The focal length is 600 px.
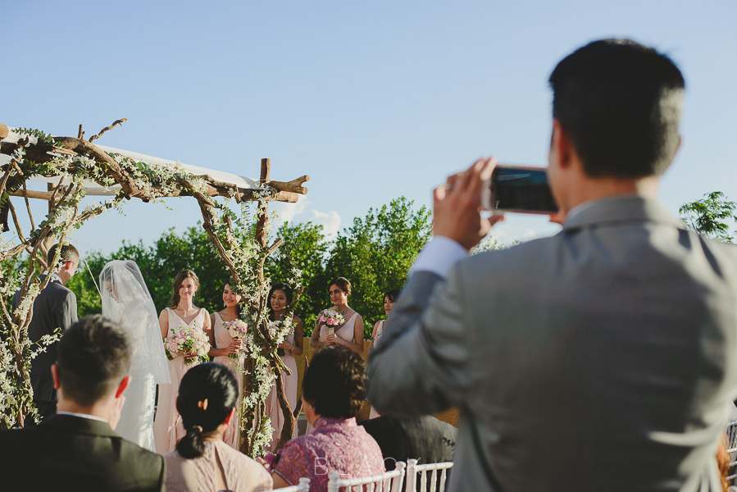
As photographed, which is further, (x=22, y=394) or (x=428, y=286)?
(x=22, y=394)

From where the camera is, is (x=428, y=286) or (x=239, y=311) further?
(x=239, y=311)

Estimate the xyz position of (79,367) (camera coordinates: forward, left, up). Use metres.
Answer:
(2.07, 1.00, -0.42)

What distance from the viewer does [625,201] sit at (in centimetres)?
98

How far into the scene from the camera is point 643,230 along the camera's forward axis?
3.11 feet

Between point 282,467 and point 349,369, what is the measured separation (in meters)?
0.58

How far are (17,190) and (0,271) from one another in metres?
0.81

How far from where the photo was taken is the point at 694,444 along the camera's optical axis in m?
0.92

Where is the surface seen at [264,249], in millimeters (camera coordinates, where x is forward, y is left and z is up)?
(6785, 1182, -42)

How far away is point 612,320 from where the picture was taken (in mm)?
883

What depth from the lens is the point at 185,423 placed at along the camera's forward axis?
270cm

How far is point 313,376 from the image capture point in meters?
3.10

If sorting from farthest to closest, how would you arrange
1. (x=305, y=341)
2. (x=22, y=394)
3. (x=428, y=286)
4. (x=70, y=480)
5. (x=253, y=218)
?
(x=305, y=341), (x=253, y=218), (x=22, y=394), (x=70, y=480), (x=428, y=286)

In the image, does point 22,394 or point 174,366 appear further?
point 174,366

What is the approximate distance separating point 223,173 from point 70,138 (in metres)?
1.94

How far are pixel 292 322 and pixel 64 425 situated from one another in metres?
5.87

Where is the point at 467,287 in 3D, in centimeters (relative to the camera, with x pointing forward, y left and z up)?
(93, -15, -6)

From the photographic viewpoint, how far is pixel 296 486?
2.51m

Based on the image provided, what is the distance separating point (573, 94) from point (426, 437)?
2934mm

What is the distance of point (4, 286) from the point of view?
4.84 m

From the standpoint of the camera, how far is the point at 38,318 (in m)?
5.77

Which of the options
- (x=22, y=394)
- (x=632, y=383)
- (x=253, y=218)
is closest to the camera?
(x=632, y=383)

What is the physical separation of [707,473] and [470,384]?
45 cm
